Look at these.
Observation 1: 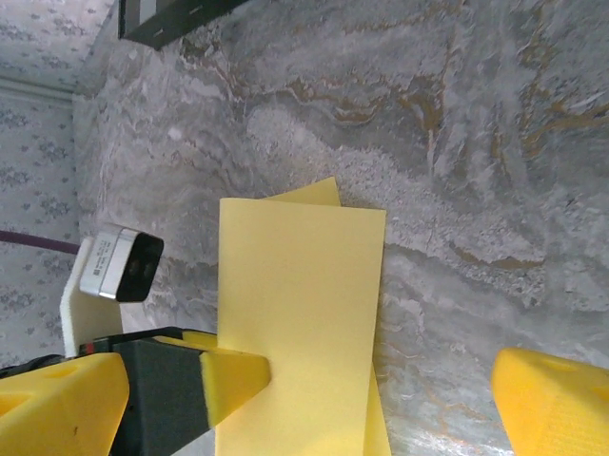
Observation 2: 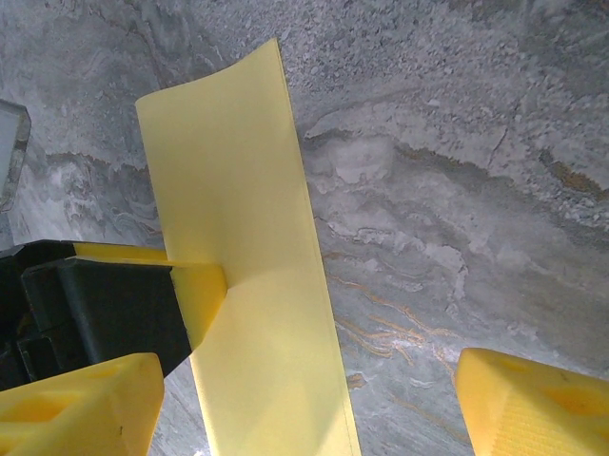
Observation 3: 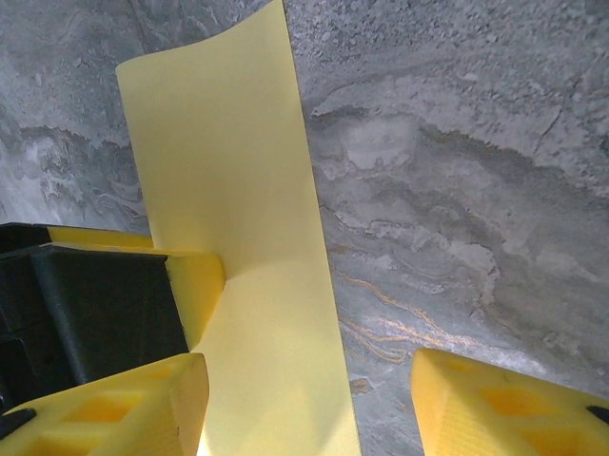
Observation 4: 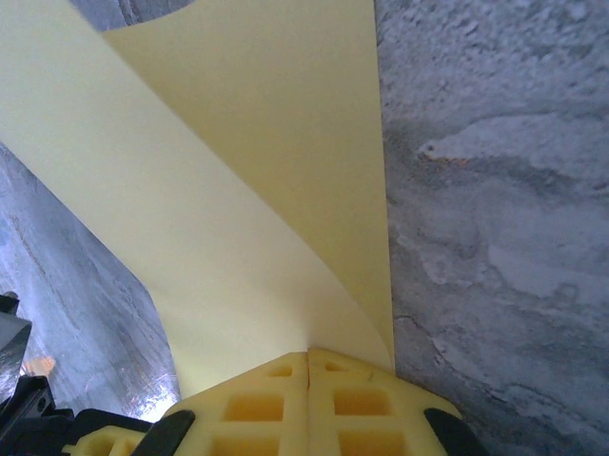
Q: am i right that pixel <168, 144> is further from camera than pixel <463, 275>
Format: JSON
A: {"estimate": true}
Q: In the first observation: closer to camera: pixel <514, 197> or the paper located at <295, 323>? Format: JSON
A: {"estimate": "pixel <514, 197>"}
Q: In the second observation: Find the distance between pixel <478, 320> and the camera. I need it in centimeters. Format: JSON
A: {"estimate_cm": 11.3}
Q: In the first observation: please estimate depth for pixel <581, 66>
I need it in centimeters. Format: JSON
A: {"estimate_cm": 14.0}
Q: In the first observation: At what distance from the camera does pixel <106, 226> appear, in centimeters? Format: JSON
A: {"estimate_cm": 21.3}
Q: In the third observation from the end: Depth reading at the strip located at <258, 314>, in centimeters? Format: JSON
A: {"estimate_cm": 18.0}
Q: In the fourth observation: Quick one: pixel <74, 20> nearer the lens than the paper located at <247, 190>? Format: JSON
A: {"estimate": false}
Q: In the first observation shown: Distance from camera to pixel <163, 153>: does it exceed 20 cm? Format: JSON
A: {"estimate": true}
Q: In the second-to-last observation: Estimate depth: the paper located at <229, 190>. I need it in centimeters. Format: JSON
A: {"estimate_cm": 16.4}
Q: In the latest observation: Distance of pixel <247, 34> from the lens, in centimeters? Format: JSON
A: {"estimate_cm": 7.8}
